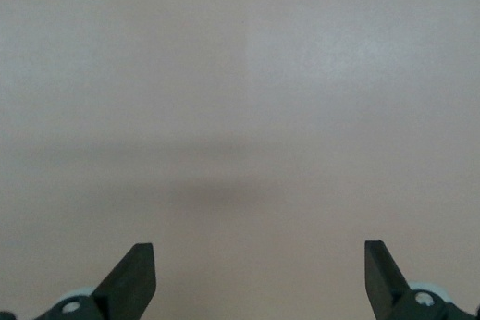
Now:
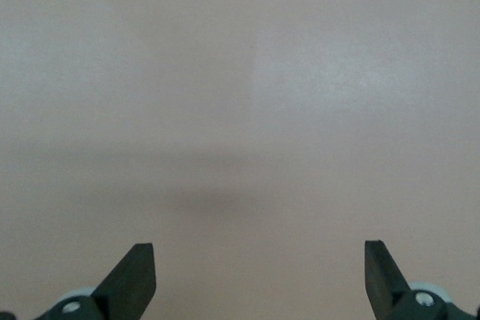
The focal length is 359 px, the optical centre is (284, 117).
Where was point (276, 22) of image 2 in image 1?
out of view
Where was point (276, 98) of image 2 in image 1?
[271, 74]
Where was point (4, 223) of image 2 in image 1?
[3, 219]
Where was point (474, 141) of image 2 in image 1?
[479, 106]
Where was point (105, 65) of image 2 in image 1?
[92, 50]
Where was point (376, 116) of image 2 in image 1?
[376, 86]
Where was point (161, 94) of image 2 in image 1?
[152, 77]
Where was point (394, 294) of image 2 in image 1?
on the gripper
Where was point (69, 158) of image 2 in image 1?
[63, 149]
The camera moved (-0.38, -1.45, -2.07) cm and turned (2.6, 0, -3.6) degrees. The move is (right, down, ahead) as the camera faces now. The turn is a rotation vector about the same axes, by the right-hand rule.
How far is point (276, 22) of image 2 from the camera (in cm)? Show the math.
In image 1: out of view, so can't triangulate
Depth ≈ 65.1 cm
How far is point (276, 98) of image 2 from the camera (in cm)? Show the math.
In image 1: (271, 74)
Lens distortion: small
Without the rotation = (271, 74) rotated by (-2.6, 0, 3.6) degrees = (273, 90)
Shift in y = 90 − 98 = -8 px, too small to triangulate
Depth ≈ 65.4 cm
